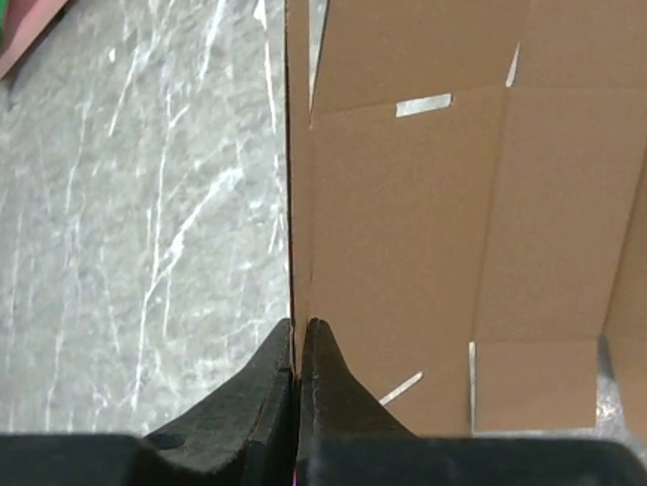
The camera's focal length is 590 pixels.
- viewer distance to the surface at column 453, row 132: 19.2 cm
- estimated depth of the surface at column 350, row 283: 17.9 cm
- the surface at column 483, row 334 or the surface at column 23, row 322 in front: the surface at column 483, row 334
- point-to-point distance the surface at column 453, row 132–the surface at column 525, row 148: 4.0 cm
